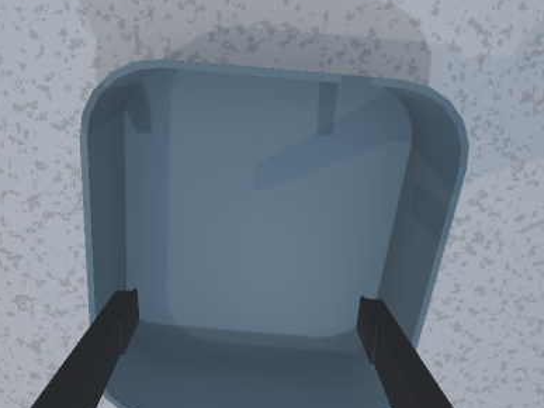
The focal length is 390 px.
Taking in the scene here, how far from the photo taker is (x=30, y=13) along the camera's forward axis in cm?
20.7

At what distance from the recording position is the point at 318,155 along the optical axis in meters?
0.243

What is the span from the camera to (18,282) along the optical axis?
264 mm

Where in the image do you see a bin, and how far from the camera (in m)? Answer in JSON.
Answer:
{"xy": [263, 235], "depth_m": 0.259}

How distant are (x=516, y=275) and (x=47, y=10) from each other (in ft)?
1.133

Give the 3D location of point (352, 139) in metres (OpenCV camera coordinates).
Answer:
(0.048, -0.040, 0.241)

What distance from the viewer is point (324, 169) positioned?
9.70 inches

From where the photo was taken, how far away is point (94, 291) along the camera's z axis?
0.667 feet

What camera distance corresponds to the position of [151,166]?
0.783 ft

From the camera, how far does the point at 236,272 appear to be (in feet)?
0.878

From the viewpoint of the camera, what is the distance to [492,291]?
28.8cm

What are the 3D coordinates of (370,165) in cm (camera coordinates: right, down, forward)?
(6.0, -2.5, 24.7)
